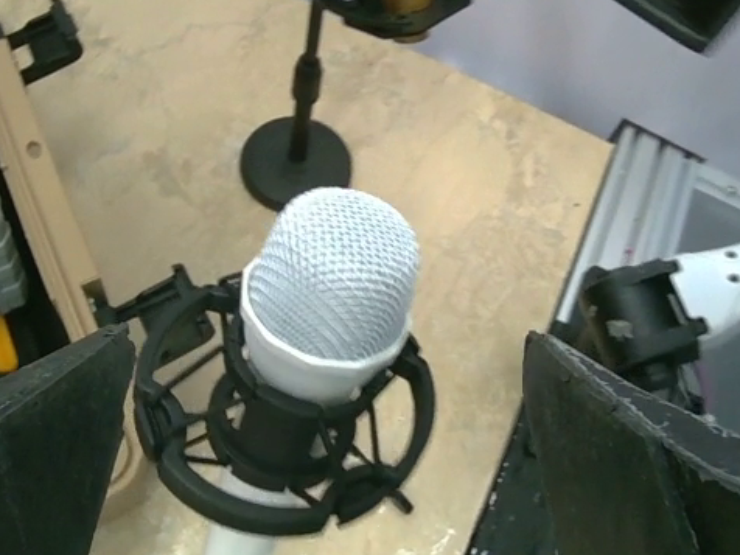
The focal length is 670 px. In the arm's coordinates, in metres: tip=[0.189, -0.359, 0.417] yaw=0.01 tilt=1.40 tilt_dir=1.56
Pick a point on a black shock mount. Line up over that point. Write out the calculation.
Black shock mount: pixel (286, 454)
Where the gripper would land: (317, 403)
Offset right in the picture ≈ -0.008 m
Offset up in the picture ≈ -0.008 m
Picture right, in the arm's axes = (cos(yaw), sin(yaw)) = (cos(0.01), sin(0.01)) = (1.000, 0.010)
Picture up, in the arm's axes = (-sin(yaw), cos(yaw)) = (-0.010, 1.000)
Move = offset right · picture right + offset up · picture up = -0.008 · (1.000, 0.010) + (-0.008) · (-0.010, 1.000) = (-0.008, -0.008) m
Target = tip + move = (0.189, -0.359) + (-0.008, -0.008) = (0.181, -0.367) m
Distance to move = √((-0.008)² + (-0.008)²) = 0.011 m
Already lined up (within 0.02 m)? 0.011 < 0.02, so yes
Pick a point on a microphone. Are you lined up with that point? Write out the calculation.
Microphone: pixel (330, 283)
Where the gripper would land: (317, 403)
Offset right in the picture ≈ 0.000 m
Offset up in the picture ≈ 0.021 m
Picture right, in the arm's axes = (cos(yaw), sin(yaw)) = (cos(0.01), sin(0.01)) = (1.000, 0.010)
Picture up, in the arm's axes = (-sin(yaw), cos(yaw)) = (-0.010, 1.000)
Move = offset right · picture right + offset up · picture up = 0.000 · (1.000, 0.010) + 0.021 · (-0.010, 1.000) = (0.000, 0.021) m
Target = tip + move = (0.189, -0.359) + (0.000, 0.021) = (0.189, -0.338) m
Distance to move = √(0.000² + 0.021²) = 0.021 m
Lined up (within 0.02 m)? 0.021 ≥ 0.02, so no
